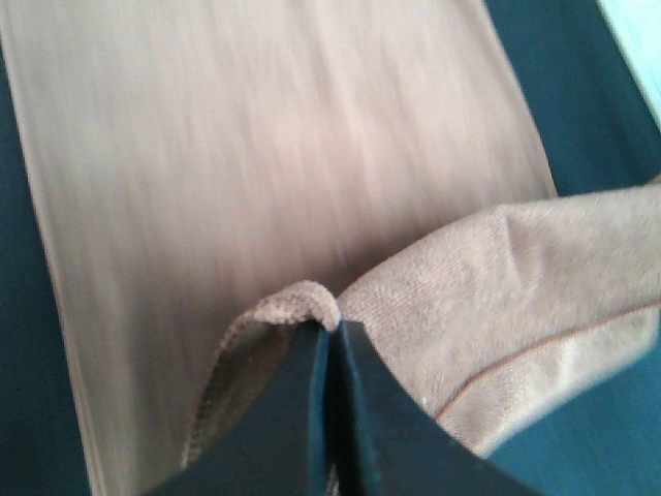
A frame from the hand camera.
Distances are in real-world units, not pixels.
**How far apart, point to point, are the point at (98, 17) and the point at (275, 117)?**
About 9.2 centimeters.

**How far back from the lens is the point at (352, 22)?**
31.2 centimeters.

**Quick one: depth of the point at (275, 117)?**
I'd say 26.7 centimeters.

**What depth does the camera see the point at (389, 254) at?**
Somewhere near 27.8 centimeters.

